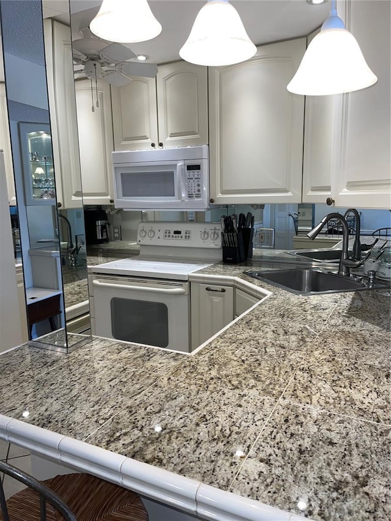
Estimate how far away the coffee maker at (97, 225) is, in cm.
354.7
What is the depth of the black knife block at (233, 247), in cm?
271.5
